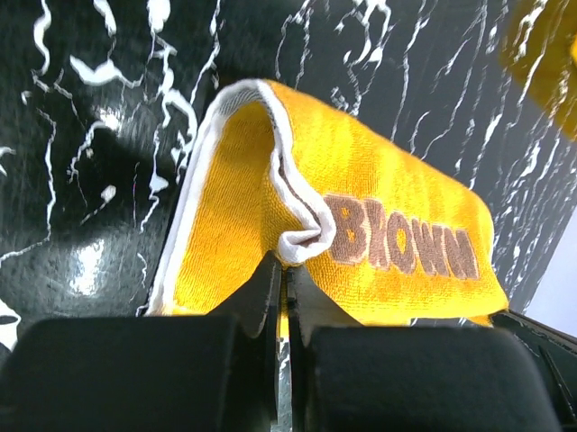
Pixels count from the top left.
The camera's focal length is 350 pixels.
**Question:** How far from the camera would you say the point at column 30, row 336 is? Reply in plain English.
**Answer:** The range from the camera to the point at column 30, row 336 is 3.4 centimetres.

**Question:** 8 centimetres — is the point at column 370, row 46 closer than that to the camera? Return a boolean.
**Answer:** False

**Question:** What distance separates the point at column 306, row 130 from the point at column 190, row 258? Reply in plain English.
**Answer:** distance from the point at column 306, row 130 to the point at column 190, row 258 is roughly 8.5 centimetres

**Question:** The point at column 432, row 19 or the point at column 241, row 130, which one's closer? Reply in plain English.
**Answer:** From the camera's viewpoint, the closer of the point at column 241, row 130 and the point at column 432, row 19 is the point at column 241, row 130.

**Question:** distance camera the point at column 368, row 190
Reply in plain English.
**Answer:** The point at column 368, row 190 lies at roughly 19.4 centimetres from the camera.

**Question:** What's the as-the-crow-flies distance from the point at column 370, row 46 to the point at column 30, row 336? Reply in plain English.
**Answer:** The vector from the point at column 370, row 46 to the point at column 30, row 336 has a length of 21.7 centimetres.

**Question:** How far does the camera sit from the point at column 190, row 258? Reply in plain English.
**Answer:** Along the camera's viewing axis, the point at column 190, row 258 is 17.7 centimetres out.

